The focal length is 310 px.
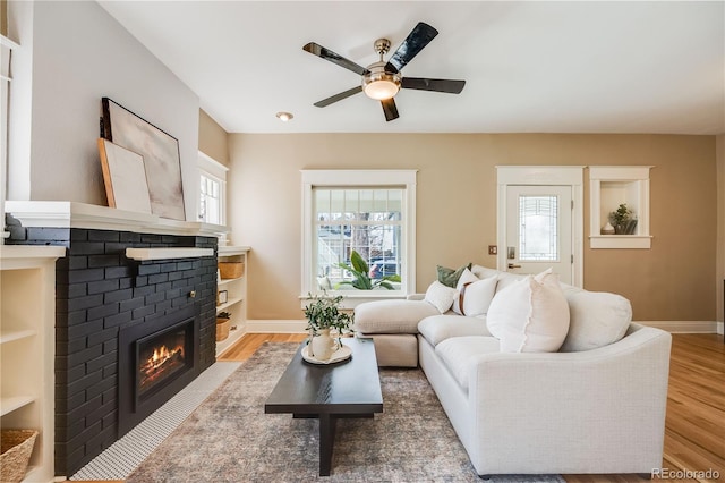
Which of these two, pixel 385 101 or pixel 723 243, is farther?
pixel 723 243

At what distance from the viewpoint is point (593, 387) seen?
4.84 ft

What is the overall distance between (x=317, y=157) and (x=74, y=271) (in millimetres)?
3005

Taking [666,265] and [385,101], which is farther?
[666,265]

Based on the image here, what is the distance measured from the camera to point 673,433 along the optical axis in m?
1.91

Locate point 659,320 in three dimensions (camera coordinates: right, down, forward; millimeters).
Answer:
(3877, 1027, 4105)

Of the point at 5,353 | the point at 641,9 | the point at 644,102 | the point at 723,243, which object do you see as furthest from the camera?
the point at 723,243

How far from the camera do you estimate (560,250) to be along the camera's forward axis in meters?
4.09

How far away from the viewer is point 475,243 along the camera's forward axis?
13.5 feet

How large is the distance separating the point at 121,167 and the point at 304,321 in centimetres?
269

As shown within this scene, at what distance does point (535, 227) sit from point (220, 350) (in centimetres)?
407

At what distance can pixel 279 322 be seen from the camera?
412 cm

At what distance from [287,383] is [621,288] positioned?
448 cm

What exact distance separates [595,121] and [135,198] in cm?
468

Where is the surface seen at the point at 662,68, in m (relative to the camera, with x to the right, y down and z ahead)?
(2.46, -1.42, 2.59)

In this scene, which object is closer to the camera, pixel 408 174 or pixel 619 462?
pixel 619 462

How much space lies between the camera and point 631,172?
4078 mm

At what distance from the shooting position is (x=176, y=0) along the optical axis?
74.5 inches

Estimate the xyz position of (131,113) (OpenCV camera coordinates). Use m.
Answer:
(-1.60, -0.89, 2.19)

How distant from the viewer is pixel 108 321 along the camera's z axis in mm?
1755

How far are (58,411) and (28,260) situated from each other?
2.40 feet

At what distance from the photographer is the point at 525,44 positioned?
2301 mm

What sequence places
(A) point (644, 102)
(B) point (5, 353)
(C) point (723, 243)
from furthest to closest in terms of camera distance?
(C) point (723, 243) → (A) point (644, 102) → (B) point (5, 353)
